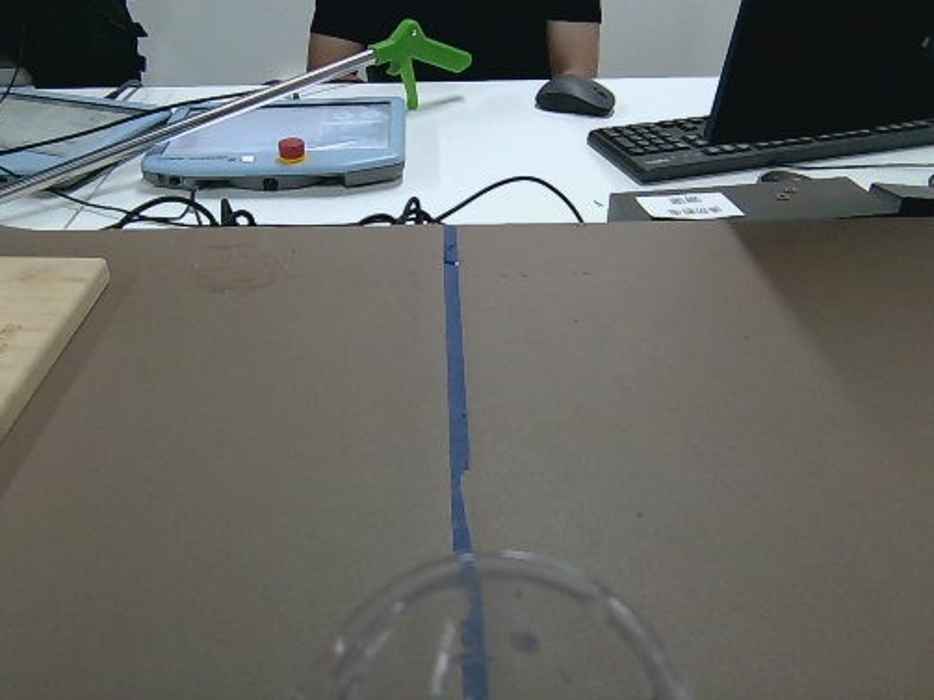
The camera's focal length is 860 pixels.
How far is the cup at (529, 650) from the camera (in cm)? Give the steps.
Real size ~ 12.9 cm
Edge pixels: (327, 650), (663, 650)
Size in the image = 663 - 327 = 336 px
Distance from the camera = focal length * real size / size in the image = 860 * 12.9 / 336 = 33.0 cm
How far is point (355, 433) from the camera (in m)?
0.443
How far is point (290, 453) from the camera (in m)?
0.430
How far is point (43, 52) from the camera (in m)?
1.419
